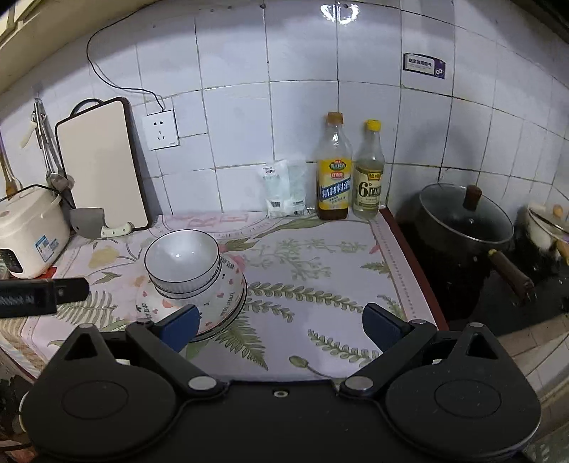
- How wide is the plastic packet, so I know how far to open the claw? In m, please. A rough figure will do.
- A grasp on the plastic packet requires a jaw opening of about 0.10 metres.
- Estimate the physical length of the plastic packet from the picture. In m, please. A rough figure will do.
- The longest visible dimension of the plastic packet is 0.14 metres.
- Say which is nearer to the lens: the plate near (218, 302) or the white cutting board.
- Comparing the plate near (218, 302) with the white cutting board, the nearer to the camera is the plate.
